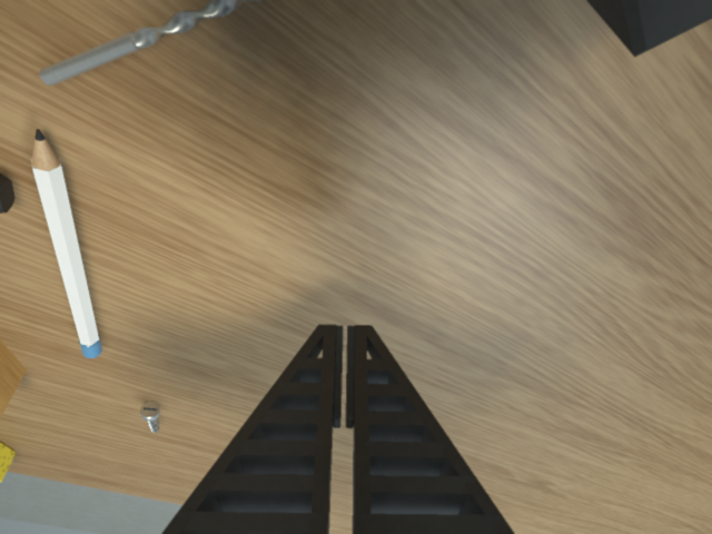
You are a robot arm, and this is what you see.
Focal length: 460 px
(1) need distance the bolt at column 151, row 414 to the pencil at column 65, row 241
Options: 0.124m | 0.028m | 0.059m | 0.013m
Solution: 0.124m
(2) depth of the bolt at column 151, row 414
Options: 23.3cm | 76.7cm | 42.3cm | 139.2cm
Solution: 23.3cm
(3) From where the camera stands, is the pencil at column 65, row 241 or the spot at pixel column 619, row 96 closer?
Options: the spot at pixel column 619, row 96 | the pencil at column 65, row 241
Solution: the spot at pixel column 619, row 96
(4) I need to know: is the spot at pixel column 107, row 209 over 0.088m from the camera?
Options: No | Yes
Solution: Yes
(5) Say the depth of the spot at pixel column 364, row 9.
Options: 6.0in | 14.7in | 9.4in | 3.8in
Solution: 3.8in
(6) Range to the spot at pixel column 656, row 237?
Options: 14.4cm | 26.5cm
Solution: 14.4cm
